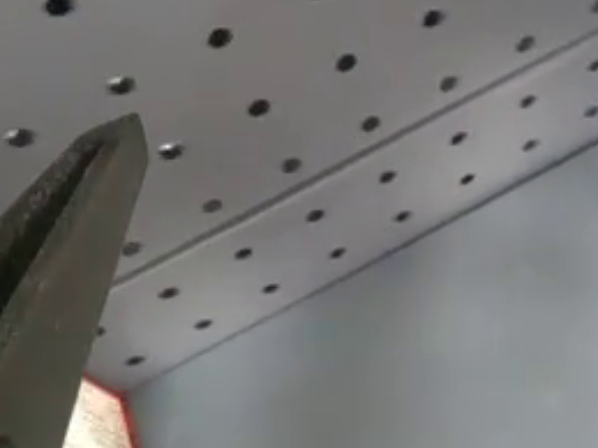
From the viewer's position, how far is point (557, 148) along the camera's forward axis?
25.5cm

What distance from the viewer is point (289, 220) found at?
231 mm

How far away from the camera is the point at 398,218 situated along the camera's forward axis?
25.3 centimetres

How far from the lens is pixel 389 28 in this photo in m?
0.188

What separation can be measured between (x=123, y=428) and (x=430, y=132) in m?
0.137

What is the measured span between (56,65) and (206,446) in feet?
0.452

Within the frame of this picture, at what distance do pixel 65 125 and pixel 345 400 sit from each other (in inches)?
4.91

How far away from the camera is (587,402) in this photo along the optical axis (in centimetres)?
22.2

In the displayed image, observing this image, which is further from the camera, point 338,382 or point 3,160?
point 338,382

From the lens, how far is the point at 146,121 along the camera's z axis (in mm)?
184

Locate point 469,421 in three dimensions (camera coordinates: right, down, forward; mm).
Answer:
(53, 60, 230)

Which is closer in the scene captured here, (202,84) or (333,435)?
(202,84)

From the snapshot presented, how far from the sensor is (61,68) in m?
0.165

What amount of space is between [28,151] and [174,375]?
11.3 centimetres

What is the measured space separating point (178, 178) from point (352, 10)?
6.3 cm

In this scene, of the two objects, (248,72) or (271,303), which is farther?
(271,303)

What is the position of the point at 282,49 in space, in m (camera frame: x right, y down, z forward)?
(-0.003, -0.042, 0.182)

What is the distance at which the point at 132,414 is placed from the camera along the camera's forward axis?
0.863 ft

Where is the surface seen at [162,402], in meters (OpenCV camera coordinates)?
(-0.045, 0.060, 0.262)

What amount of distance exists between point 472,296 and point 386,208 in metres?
0.041

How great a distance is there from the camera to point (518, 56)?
0.695ft
